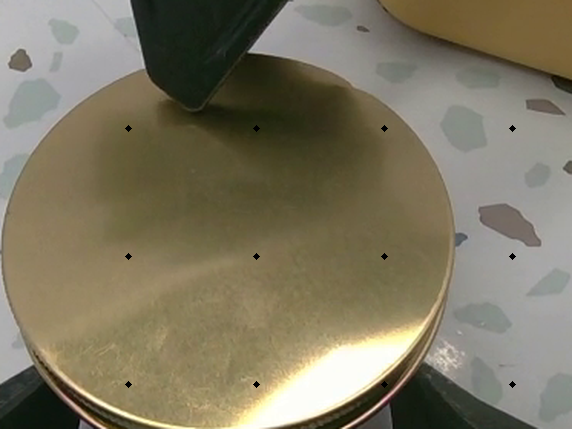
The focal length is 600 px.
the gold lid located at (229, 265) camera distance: 4 in
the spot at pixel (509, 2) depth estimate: 8 in
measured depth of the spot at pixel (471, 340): 7 in
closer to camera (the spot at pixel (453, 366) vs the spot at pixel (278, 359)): the spot at pixel (278, 359)
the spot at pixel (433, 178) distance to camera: 4 in
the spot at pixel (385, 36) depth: 9 in
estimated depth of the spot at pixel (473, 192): 8 in
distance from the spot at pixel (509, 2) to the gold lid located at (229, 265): 6 in
